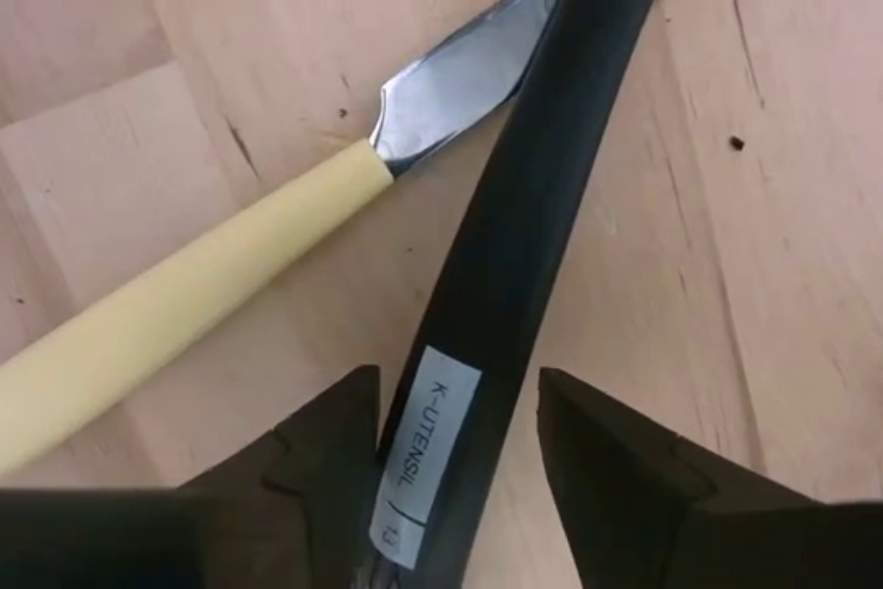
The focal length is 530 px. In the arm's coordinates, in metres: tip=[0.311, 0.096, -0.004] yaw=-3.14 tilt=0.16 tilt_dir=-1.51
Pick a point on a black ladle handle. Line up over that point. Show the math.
Black ladle handle: at (504, 278)
Going straight down, the gripper lands at: (467, 387)
Error right in the picture ≈ 0.003 m
Error up in the picture ≈ 0.026 m
Picture right, in the arm's axes = (cos(yaw), sin(yaw)) = (cos(-3.14), sin(-3.14)) = (-1.000, -0.002)
Picture up, in the arm's axes = (-sin(yaw), cos(yaw)) = (0.002, -1.000)
Move = error right * picture right + error up * picture up = 0.003 * (-1.000, -0.002) + 0.026 * (0.002, -1.000) = (-0.003, -0.026) m
Target = tip + move = (0.311, 0.096) + (-0.003, -0.026) = (0.308, 0.070) m
Distance to move = sqrt((-0.003)^2 + (-0.026)^2) = 0.026 m
Lined up to begin with (within 0.02 m)? 0.026 >= 0.02, so no
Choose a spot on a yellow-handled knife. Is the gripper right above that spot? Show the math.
Yellow-handled knife: at (146, 334)
Going straight down, the gripper lands at: (467, 387)
Error right in the picture ≈ -0.064 m
Error up in the picture ≈ 0.012 m
Picture right, in the arm's axes = (cos(yaw), sin(yaw)) = (cos(-3.14), sin(-3.14)) = (-1.000, -0.002)
Picture up, in the arm's axes = (-sin(yaw), cos(yaw)) = (0.002, -1.000)
Move = error right * picture right + error up * picture up = -0.064 * (-1.000, -0.002) + 0.012 * (0.002, -1.000) = (0.064, -0.012) m
Target = tip + move = (0.311, 0.096) + (0.064, -0.012) = (0.375, 0.084) m
Distance to move = sqrt(0.064^2 + (-0.012)^2) = 0.065 m
Lined up (within 0.02 m)? 0.065 >= 0.02, so no
